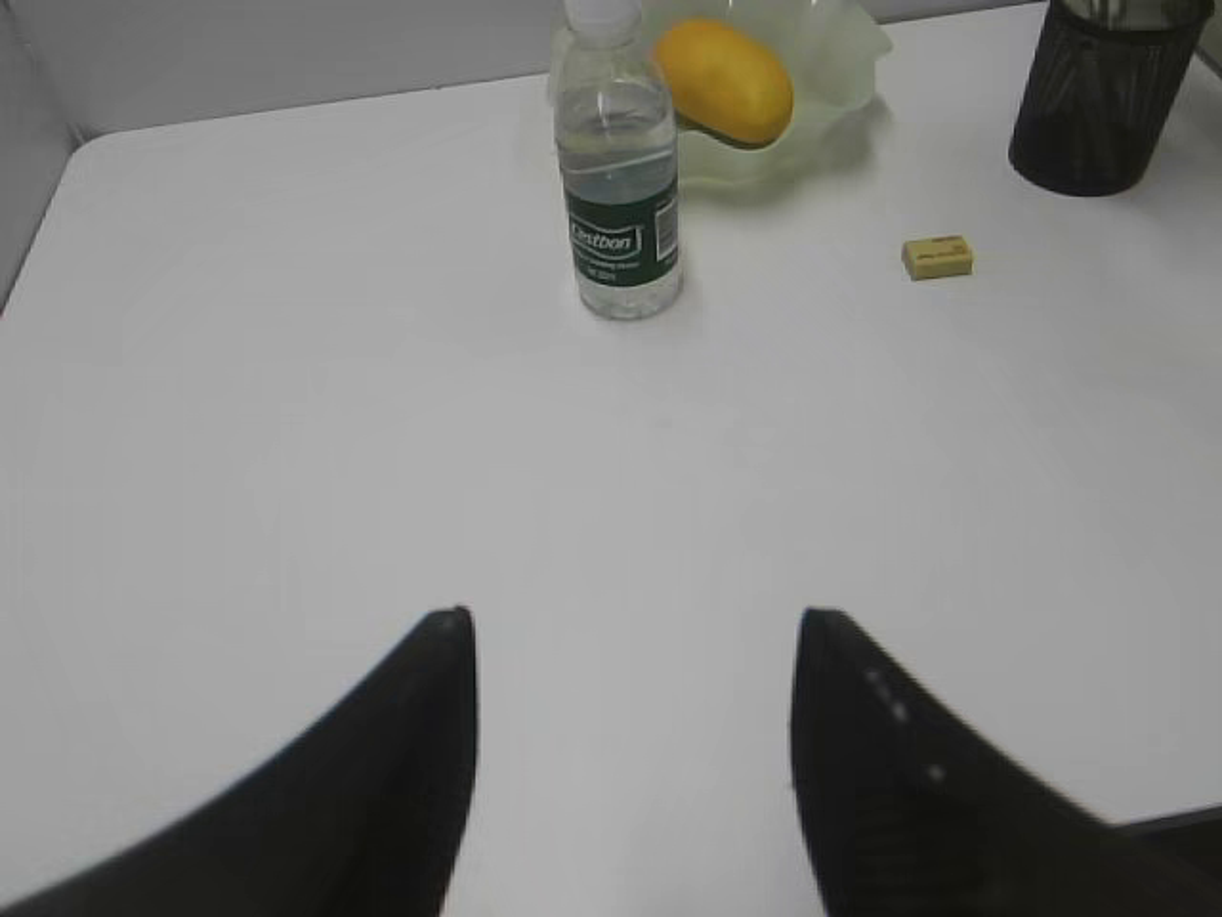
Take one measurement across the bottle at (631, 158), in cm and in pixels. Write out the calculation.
Actual span ≈ 5.7 cm
Opposite edges: (561, 160), (677, 157)
Span in the image = √((677 − 561)² + (160 − 157)²) = 116 px
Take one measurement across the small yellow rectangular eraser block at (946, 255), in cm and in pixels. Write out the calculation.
Actual span ≈ 3.5 cm
Opposite edges: (903, 261), (970, 253)
Span in the image = √((970 − 903)² + (261 − 253)²) = 67 px
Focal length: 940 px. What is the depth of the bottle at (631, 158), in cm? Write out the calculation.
Depth = focal length × actual span / span in the image = 940 × 5.7 / 116 = 46.2 cm
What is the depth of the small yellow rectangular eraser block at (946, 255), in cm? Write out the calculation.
Depth = focal length × actual span / span in the image = 940 × 3.5 / 67 = 49.1 cm
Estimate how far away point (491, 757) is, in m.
0.357
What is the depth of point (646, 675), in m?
0.374
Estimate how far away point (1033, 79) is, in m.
0.548
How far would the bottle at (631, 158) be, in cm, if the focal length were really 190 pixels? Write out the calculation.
Depth = focal length × actual span / span in the image = 190 × 5.7 / 116 = 9.3 cm
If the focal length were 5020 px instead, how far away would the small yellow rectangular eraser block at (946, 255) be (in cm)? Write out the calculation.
Depth = focal length × actual span / span in the image = 5020 × 3.5 / 67 = 262.2 cm
